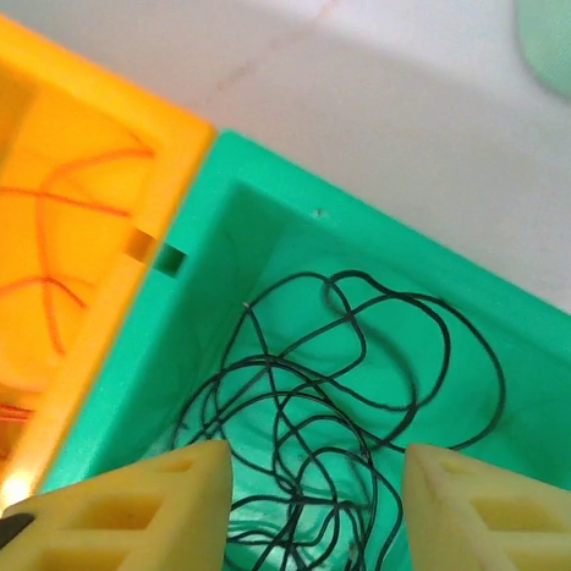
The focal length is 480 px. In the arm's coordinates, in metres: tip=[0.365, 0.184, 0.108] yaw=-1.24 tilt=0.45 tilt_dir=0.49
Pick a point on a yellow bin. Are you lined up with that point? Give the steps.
Yellow bin: at (60, 168)
Spot straight below the gripper: (335, 377)
Gap right in the picture ≈ -0.114 m
Gap up in the picture ≈ 0.084 m
Picture right, in the arm's axes = (cos(yaw), sin(yaw)) = (cos(-1.24), sin(-1.24)) = (0.325, -0.946)
Picture up, in the arm's axes = (-sin(yaw), cos(yaw)) = (0.946, 0.325)
Move = gap right · picture right + gap up · picture up = -0.114 · (0.325, -0.946) + 0.084 · (0.946, 0.325) = (0.042, 0.135) m
Target = tip + move = (0.365, 0.184) + (0.042, 0.135) = (0.407, 0.319) m
Length of the move = √(0.042² + 0.135²) = 0.141 m
Lined up (within 0.02 m)? 0.141 ≥ 0.02, so no
